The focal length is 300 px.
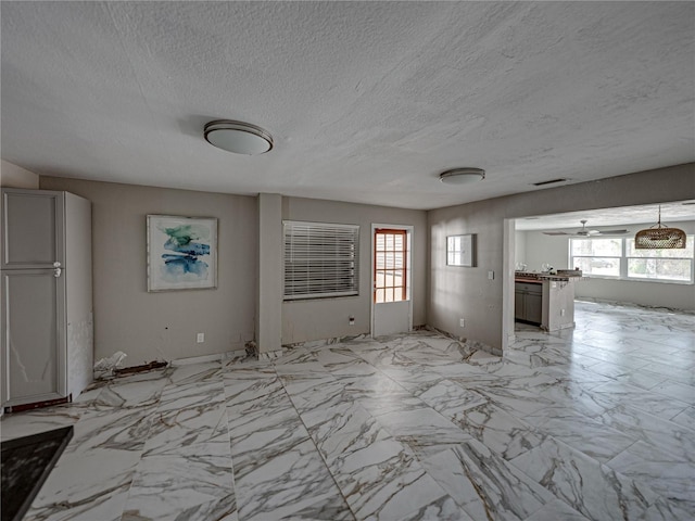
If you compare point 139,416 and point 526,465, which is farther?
point 139,416

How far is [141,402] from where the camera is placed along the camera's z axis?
2949mm

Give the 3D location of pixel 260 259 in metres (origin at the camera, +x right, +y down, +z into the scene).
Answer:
(-1.19, -0.01, 4.10)

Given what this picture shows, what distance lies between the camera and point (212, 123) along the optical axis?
6.00 feet

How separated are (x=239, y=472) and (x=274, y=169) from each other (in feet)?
8.18

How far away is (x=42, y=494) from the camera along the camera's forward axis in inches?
73.6

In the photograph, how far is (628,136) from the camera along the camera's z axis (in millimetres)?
2008

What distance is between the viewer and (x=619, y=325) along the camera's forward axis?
6.02 meters

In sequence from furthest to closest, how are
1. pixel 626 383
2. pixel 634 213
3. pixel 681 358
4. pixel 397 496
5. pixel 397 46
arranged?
1. pixel 634 213
2. pixel 681 358
3. pixel 626 383
4. pixel 397 496
5. pixel 397 46

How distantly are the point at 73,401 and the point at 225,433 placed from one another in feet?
5.68

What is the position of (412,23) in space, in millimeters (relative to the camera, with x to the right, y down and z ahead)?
(226, -830, 1055)

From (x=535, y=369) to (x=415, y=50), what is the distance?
13.2 ft

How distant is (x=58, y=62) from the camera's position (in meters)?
1.27

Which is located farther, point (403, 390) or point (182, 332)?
point (182, 332)

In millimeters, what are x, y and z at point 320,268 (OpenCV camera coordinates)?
(-418, 128, 4734)

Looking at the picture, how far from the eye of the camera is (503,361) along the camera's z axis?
4074 millimetres

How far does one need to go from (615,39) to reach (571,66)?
17 cm

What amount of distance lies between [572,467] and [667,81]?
235 cm

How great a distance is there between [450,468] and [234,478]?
1.46 meters

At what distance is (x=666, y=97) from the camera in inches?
59.1

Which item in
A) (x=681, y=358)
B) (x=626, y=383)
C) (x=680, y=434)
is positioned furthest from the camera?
(x=681, y=358)

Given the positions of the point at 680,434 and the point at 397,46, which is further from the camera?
the point at 680,434

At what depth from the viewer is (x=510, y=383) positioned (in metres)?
3.39
